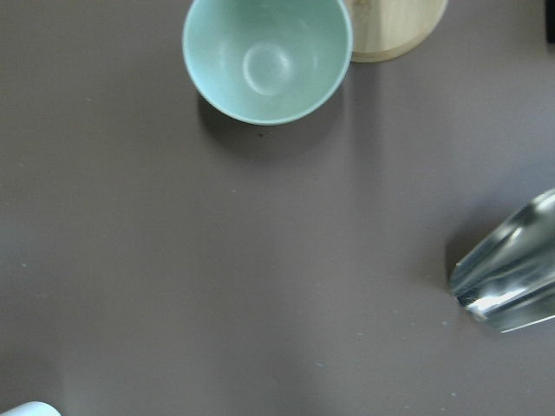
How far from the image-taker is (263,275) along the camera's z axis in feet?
1.216

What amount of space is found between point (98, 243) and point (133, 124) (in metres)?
0.119

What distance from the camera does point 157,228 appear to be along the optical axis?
0.378 meters

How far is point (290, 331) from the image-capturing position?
36.7cm

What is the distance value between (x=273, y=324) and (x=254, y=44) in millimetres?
258

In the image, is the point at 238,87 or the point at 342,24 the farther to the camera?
the point at 238,87

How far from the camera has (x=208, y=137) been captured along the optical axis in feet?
1.240

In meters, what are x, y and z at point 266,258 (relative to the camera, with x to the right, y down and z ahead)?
(-0.011, 0.048, 0.371)

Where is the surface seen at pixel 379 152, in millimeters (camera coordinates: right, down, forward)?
(92, -49, 368)

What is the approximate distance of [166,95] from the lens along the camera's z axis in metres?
0.382

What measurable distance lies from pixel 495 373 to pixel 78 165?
1.409ft

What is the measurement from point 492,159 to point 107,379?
0.408m

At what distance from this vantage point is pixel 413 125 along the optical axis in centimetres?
36.6

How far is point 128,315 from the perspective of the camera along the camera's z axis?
0.377m

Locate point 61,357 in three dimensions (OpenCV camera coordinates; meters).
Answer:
(-0.207, 0.143, 0.380)

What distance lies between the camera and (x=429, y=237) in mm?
362

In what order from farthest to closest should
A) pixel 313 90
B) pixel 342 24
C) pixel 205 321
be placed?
pixel 205 321 → pixel 313 90 → pixel 342 24

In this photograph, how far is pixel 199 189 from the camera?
0.377 meters

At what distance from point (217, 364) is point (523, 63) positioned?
39.2 cm

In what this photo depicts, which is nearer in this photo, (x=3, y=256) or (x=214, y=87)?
(x=214, y=87)

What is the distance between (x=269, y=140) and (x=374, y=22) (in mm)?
141

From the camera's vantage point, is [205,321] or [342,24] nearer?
[342,24]

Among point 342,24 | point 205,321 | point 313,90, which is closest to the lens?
point 342,24
